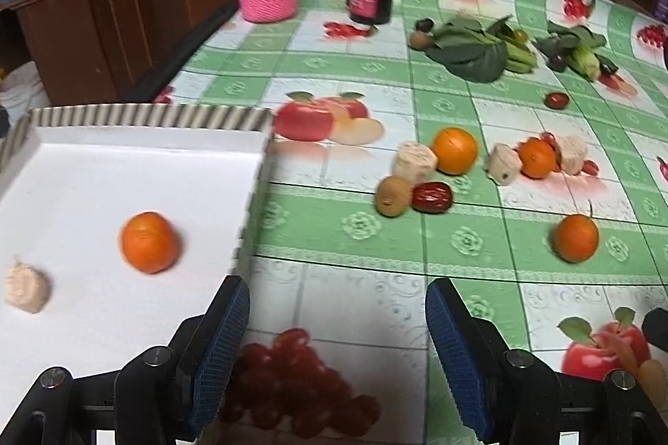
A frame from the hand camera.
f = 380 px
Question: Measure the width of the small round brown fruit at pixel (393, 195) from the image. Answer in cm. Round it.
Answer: Approx. 2cm.

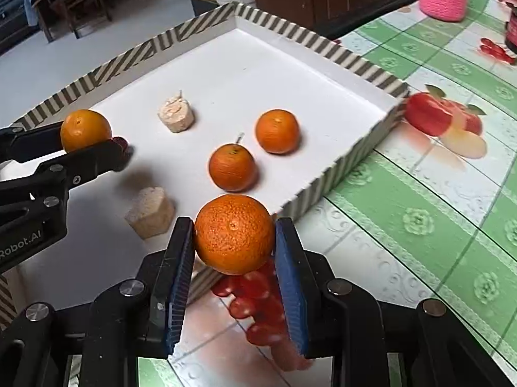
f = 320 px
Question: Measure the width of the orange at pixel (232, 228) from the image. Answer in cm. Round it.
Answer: Approx. 3cm.

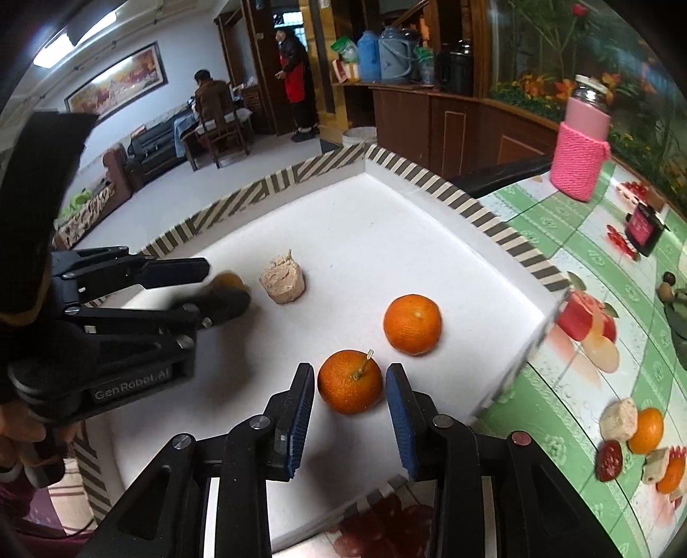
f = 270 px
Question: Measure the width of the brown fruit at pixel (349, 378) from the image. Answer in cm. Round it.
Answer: Approx. 3cm.

